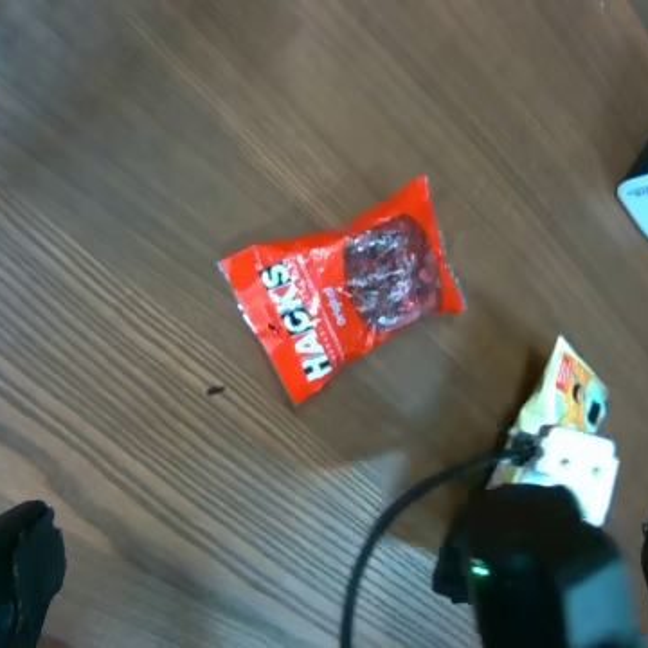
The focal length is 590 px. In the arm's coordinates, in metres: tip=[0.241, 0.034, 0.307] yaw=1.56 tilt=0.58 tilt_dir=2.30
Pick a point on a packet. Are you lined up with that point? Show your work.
Packet: pixel (335, 287)
Spot straight below the gripper: (139, 340)
Offset right in the image ≈ 0.128 m
Offset up in the image ≈ 0.035 m
Image right, in the arm's axes = (cos(yaw), sin(yaw)) = (cos(1.56), sin(1.56)) = (0.011, 1.000)
Image up, in the arm's axes = (-sin(yaw), cos(yaw)) = (-1.000, 0.011)
Move = offset right × image right + offset up × image up = 0.128 × (0.011, 1.000) + 0.035 × (-1.000, 0.011) = (-0.034, 0.128) m
New position = tip + move = (0.241, 0.034) + (-0.034, 0.128) = (0.207, 0.162) m
Distance to move = √((-0.034)² + 0.128²) = 0.132 m
Lined up (within 0.02 m)? 0.132 ≥ 0.02, so no
